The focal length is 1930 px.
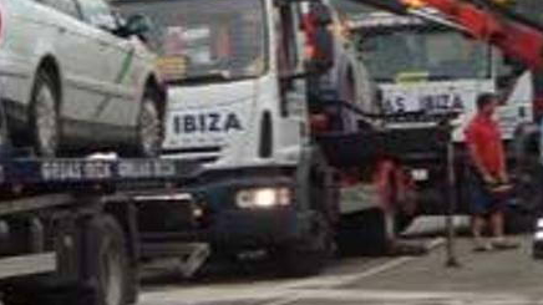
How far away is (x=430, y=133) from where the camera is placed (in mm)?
20584

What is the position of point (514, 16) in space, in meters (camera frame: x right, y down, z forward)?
(3.16, -1.76, 25.00)

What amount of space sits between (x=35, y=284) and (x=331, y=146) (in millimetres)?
7924

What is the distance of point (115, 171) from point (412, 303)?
9.51 ft

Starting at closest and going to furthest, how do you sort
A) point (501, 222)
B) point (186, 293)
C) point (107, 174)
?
1. point (107, 174)
2. point (186, 293)
3. point (501, 222)

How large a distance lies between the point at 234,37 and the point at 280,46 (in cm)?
50

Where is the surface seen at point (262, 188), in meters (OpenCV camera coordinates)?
(-0.09, 0.33, 17.88)

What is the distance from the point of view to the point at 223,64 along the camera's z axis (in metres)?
18.0

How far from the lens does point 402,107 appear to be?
25.1 m

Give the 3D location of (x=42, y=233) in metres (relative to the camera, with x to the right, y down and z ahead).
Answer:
(-1.53, 0.54, 12.96)

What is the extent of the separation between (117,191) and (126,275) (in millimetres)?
650

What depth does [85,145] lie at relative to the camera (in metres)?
13.6

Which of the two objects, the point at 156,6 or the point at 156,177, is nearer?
the point at 156,177

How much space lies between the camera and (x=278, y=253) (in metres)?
18.7

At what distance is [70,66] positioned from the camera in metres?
13.0

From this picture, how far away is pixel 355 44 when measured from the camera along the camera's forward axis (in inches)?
983

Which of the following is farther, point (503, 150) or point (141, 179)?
point (503, 150)

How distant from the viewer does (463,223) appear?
2762 centimetres

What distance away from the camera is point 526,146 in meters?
25.0

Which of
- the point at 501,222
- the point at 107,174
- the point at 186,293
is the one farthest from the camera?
the point at 501,222

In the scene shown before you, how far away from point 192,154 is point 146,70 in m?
2.79

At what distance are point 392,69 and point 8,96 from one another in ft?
46.7

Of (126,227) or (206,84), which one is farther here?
(206,84)
